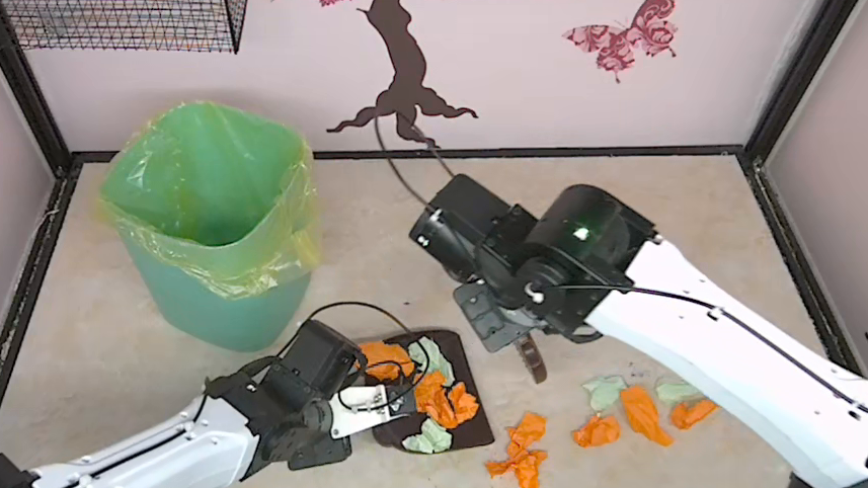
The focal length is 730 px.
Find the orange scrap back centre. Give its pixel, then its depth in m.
(522, 437), 0.901 m
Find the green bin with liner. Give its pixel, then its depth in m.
(214, 208), 1.075 m
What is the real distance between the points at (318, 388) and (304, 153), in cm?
30.6
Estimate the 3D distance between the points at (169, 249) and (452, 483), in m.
0.435
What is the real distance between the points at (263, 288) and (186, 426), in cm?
28.8
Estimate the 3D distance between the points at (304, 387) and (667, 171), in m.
0.801
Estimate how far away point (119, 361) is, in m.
0.994
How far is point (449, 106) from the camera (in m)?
1.221
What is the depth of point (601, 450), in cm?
90.6
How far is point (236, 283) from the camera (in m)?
0.836
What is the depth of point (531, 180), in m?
1.205
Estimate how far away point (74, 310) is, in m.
1.044
